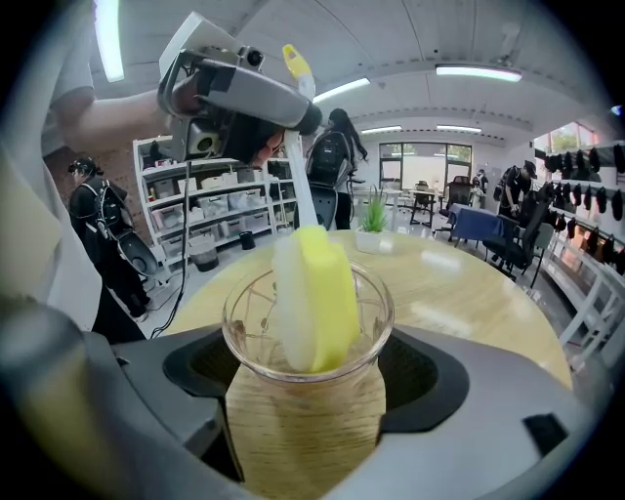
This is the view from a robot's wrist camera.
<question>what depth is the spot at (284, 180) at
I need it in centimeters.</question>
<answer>285.4 centimeters</answer>
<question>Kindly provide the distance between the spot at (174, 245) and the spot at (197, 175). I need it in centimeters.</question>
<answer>127.2 centimeters</answer>
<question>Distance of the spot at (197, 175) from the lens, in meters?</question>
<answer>2.032 meters</answer>
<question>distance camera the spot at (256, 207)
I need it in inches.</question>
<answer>98.0 inches</answer>
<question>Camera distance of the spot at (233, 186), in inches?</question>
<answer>84.6 inches</answer>
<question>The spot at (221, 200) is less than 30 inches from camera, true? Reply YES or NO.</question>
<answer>NO</answer>
